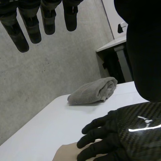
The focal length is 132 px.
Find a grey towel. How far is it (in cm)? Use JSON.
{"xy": [93, 90], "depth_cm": 56.9}
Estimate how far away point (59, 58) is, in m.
1.07
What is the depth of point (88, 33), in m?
1.65
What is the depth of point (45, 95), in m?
0.87
